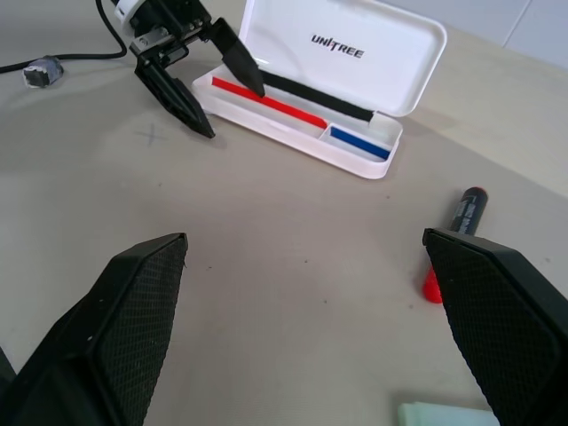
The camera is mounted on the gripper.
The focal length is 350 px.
Q: Quick one: is the small grey plug under 2cm wide? Format: JSON
A: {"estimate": false}
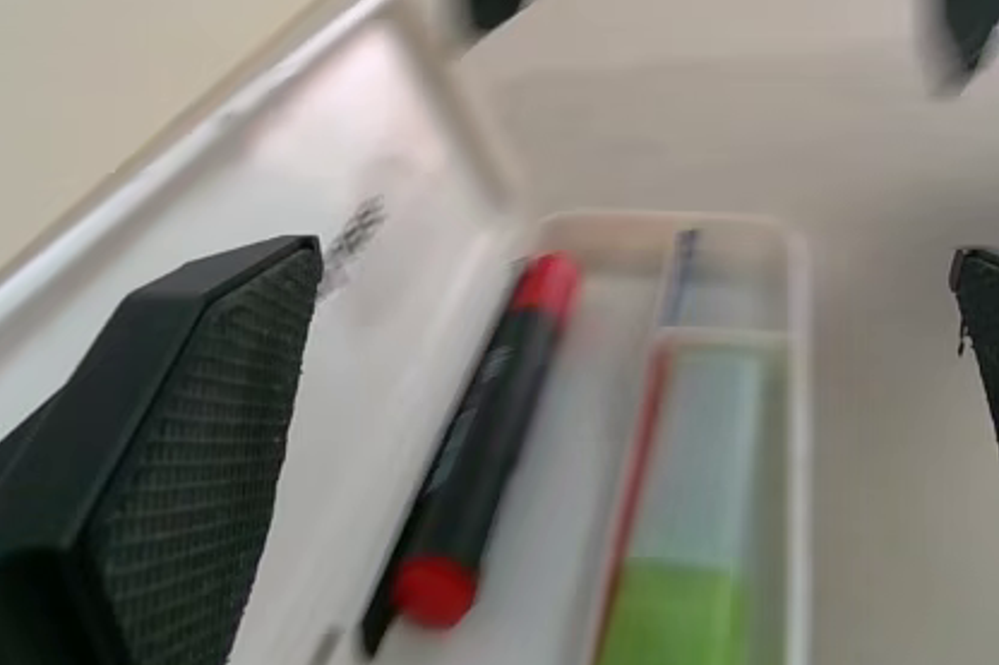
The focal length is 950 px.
Q: Quick one: is the slim red marker under 1cm wide? Format: JSON
A: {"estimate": false}
